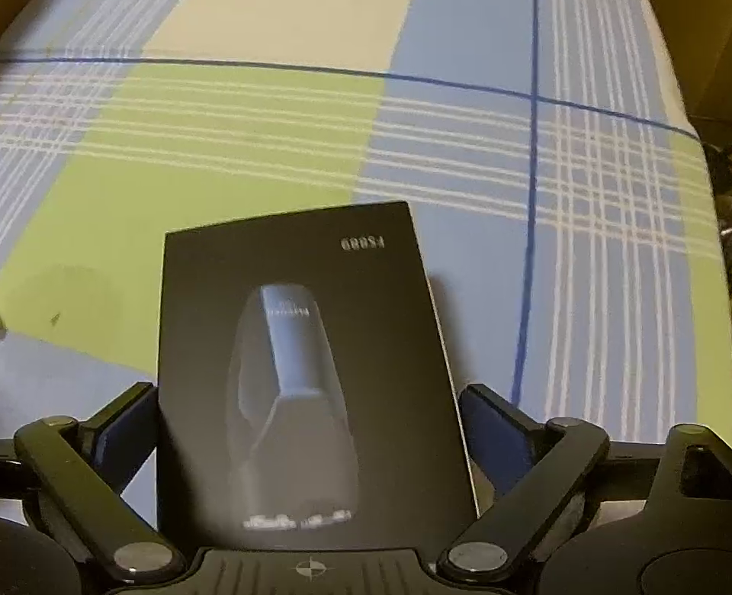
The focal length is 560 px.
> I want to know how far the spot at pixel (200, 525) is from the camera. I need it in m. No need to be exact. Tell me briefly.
Estimated at 0.11 meters.
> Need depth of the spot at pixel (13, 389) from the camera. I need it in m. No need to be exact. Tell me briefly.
The camera is 0.19 meters from the spot at pixel (13, 389).
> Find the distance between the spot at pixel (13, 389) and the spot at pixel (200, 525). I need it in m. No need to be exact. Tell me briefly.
My estimate is 0.13 meters.
